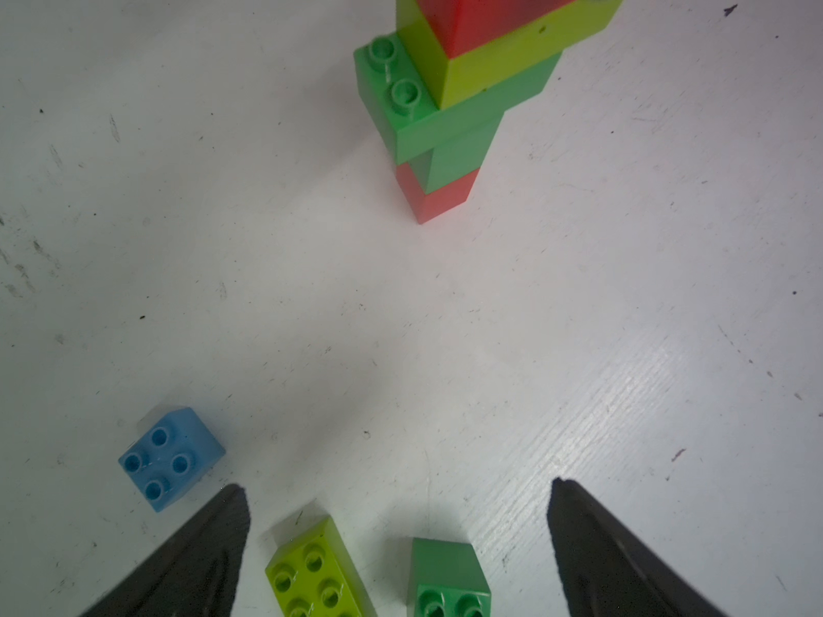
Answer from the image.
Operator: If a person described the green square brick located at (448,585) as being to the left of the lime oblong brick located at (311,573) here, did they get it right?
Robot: no
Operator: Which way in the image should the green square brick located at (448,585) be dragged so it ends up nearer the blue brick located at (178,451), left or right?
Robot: left
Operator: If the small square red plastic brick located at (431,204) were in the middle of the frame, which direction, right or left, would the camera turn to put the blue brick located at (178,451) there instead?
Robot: left
